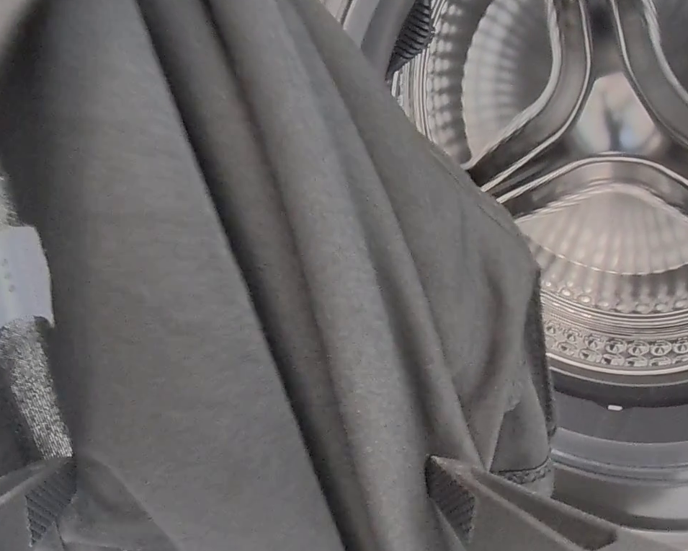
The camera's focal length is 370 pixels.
Input: Tell me how far into the scene point x=560, y=245 sits, measured from the camera. (in meters)
Output: ~0.47 meters
Input: What's the as-the-crow-flies distance from point x=577, y=243 to point x=562, y=58 (meters)?
Output: ~0.21 meters
Input: Depth estimate for point x=445, y=74, please. (in meters)
Output: ~0.45 meters
Input: Find the distance between point x=562, y=58 and the camera. (in meters)
Output: ~0.36 meters
Input: Is point x=577, y=243 more distant from the camera than 0.2 meters? Answer yes or no.
Output: Yes
Input: Find the distance between point x=565, y=218 and the camera. (in meters)
Output: ~0.45 meters
